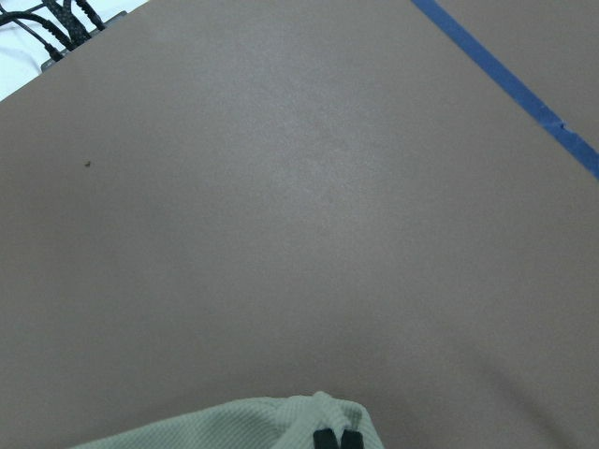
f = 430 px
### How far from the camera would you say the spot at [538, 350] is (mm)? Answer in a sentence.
From the viewpoint of this photo, the spot at [538, 350] is 195 millimetres away.

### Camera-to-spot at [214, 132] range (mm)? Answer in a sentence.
In camera coordinates, the spot at [214, 132] has a depth of 251 millimetres.

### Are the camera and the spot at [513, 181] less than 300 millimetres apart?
Yes.

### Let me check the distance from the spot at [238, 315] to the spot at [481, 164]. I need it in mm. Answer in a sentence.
Going straight from the spot at [238, 315] to the spot at [481, 164] covers 147 millimetres.

